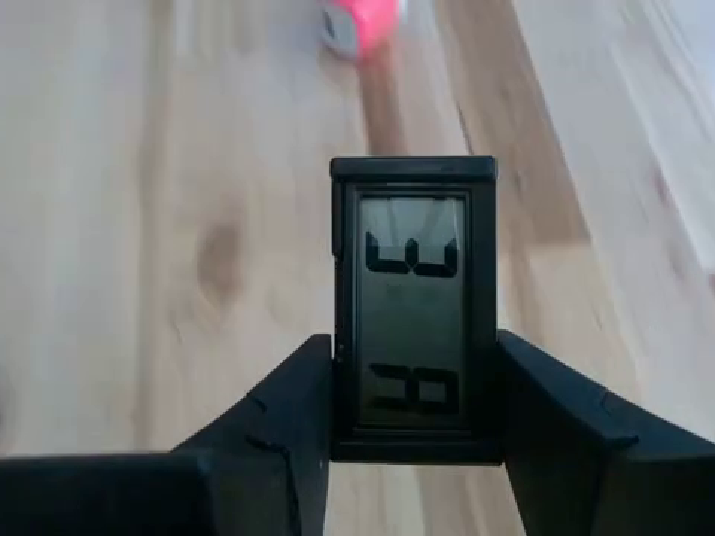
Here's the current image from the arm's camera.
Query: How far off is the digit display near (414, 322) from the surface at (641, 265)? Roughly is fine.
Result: ~14 centimetres
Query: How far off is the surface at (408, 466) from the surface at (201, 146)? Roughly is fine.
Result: ~16 centimetres
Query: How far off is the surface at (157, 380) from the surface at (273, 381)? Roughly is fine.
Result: ~11 centimetres
